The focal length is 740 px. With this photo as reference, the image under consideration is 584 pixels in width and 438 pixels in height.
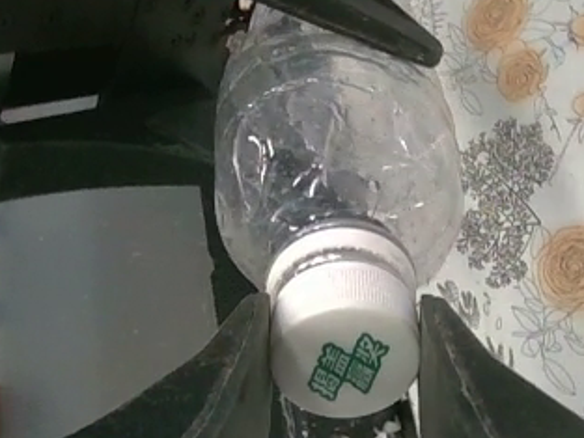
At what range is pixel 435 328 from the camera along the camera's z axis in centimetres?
12.3

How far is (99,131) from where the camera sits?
224mm

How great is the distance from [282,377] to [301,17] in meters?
0.138

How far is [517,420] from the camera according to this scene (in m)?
0.082

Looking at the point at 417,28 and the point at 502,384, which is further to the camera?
the point at 417,28

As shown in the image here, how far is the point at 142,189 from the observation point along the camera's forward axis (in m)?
0.618

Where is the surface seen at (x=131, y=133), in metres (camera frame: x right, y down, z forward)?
(-0.048, -0.026, 0.228)

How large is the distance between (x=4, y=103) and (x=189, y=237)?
13.19 inches

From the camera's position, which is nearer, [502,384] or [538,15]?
[502,384]

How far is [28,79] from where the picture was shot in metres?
0.223

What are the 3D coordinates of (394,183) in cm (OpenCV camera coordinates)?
(2.6, -0.9, 18.0)

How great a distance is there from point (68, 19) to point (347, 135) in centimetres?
8.8

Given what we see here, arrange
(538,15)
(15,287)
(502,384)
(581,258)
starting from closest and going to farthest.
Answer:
(502,384) → (581,258) → (538,15) → (15,287)

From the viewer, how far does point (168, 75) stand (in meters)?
0.261

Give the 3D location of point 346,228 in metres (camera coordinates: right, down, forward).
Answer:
(0.011, 0.002, 0.153)

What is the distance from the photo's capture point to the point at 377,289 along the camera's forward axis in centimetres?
13.6

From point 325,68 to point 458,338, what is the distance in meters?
0.109

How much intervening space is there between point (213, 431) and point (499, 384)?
0.036 metres

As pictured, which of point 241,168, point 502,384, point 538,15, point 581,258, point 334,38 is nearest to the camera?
point 502,384

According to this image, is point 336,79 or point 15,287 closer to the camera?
point 336,79

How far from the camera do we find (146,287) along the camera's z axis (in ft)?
1.905

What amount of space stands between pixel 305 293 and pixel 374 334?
0.59 inches

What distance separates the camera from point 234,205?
192 millimetres
